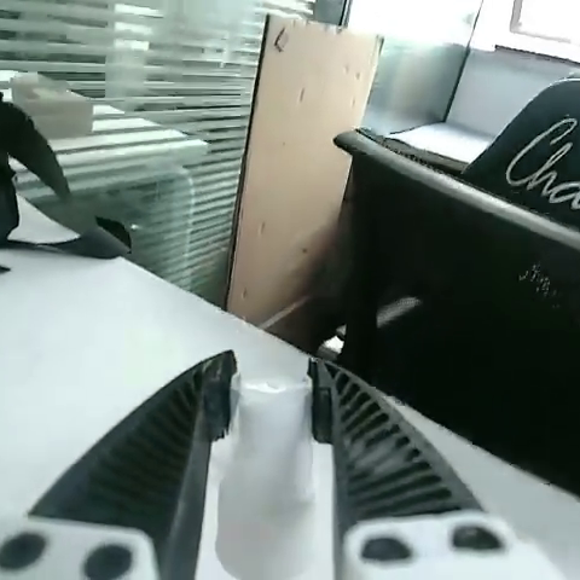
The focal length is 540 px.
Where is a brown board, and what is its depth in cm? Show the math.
Pixel: (318, 67)
Edges: (271, 322), (325, 25)
Size in pixels = sqrt((325 - 271)^2 + (322 - 25)^2) = 302 px
Real size: about 53.3 cm
Depth = focal length * real size / size in pixels = 540 * 53.3 / 302 = 95.3 cm
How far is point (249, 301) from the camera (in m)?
0.986
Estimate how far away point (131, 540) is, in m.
0.075
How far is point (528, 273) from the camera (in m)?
0.379
